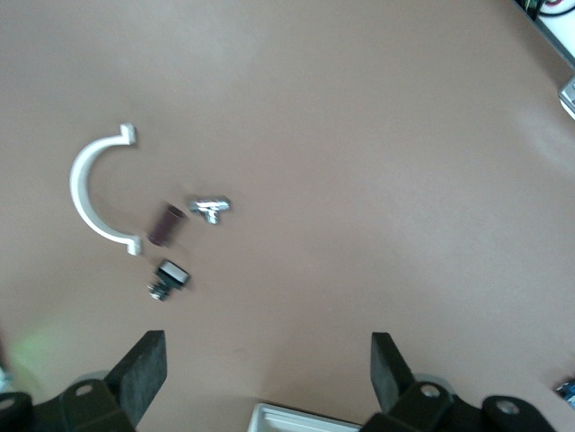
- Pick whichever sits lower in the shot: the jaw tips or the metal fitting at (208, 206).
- the jaw tips
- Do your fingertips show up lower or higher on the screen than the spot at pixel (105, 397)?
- higher
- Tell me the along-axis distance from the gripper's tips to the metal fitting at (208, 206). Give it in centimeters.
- around 37.6cm
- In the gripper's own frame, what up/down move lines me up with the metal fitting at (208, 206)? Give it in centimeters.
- 5.0cm up
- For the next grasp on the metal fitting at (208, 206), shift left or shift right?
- left
